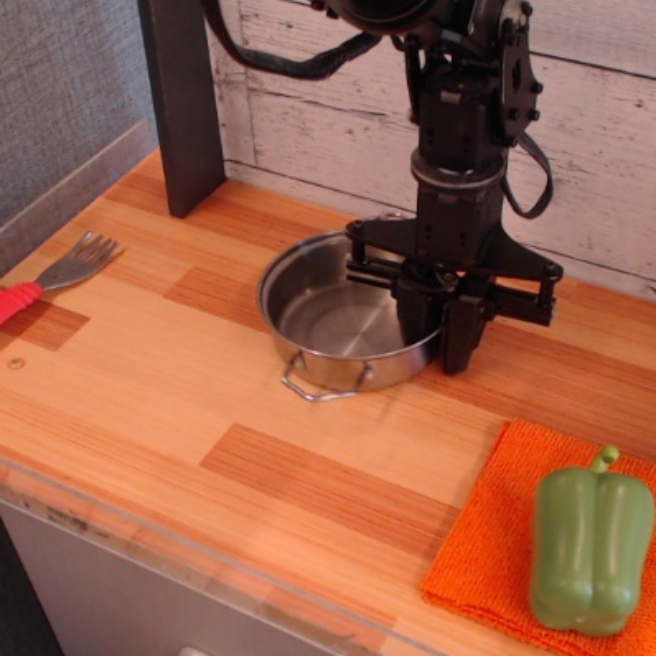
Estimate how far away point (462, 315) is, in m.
0.460
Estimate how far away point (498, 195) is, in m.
0.459
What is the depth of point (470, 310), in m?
0.457
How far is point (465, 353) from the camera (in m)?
0.474
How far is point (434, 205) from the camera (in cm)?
43.2
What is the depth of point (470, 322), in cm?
46.1
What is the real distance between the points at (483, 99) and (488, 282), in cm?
9.0
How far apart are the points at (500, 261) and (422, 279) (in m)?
0.040
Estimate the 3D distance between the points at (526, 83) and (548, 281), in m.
0.085
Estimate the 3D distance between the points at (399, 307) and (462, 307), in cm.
3.1
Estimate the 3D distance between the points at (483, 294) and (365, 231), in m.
0.063
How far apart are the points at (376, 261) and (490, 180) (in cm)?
8.3
